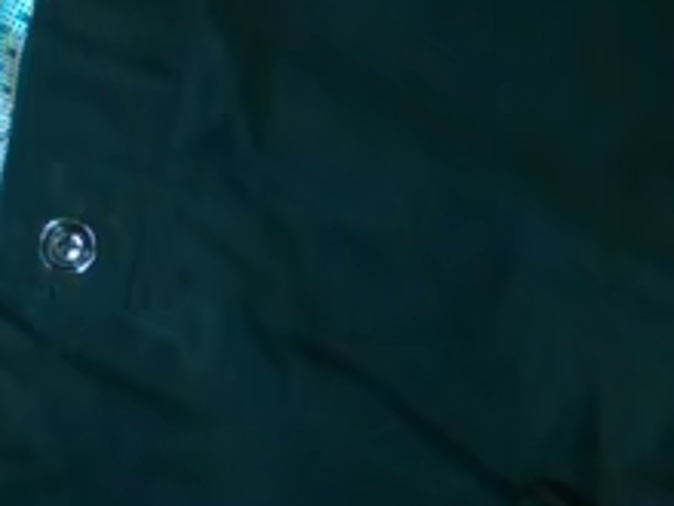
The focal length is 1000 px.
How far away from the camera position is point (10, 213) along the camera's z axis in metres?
0.253

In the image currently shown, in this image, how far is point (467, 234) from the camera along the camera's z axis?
29.9 cm

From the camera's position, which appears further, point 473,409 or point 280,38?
point 473,409

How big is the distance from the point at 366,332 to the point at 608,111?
0.316ft

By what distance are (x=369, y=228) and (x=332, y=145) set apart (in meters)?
0.025

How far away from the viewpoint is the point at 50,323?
0.263m

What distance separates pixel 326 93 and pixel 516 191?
6.3 cm

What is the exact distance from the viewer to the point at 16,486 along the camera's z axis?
0.265m

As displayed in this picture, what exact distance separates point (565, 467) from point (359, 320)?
0.245ft

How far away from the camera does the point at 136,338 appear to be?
26.9 cm

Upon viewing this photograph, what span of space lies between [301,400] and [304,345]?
0.015 meters

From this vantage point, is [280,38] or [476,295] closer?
[280,38]

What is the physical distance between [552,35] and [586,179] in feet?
0.140

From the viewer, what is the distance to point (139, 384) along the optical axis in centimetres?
27.2

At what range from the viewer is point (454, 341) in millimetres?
302

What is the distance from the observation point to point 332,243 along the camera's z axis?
28.6 cm

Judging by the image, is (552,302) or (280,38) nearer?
(280,38)

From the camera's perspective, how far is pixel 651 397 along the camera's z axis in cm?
32.1

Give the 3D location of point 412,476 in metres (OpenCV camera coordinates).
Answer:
(0.019, 0.063, 0.300)

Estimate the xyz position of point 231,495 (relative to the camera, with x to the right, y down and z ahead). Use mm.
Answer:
(-30, 67, 284)

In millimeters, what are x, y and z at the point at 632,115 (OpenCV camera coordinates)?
(83, -41, 315)
